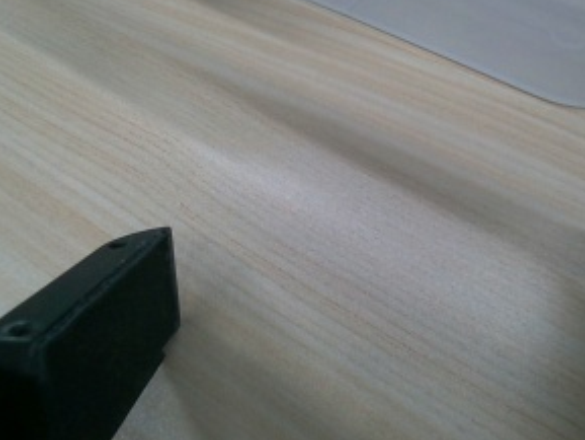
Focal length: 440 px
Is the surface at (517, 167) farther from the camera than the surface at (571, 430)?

Yep.

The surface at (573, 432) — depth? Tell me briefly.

About 3.2 inches from the camera.

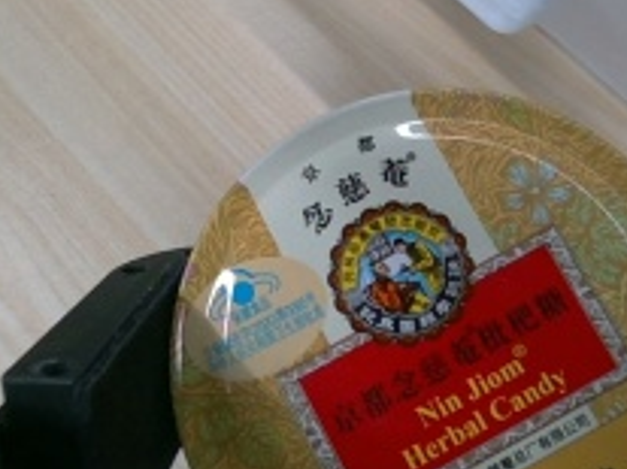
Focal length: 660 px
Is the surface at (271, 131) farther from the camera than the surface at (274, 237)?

Yep.

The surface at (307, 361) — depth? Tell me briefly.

About 2.8 inches from the camera.

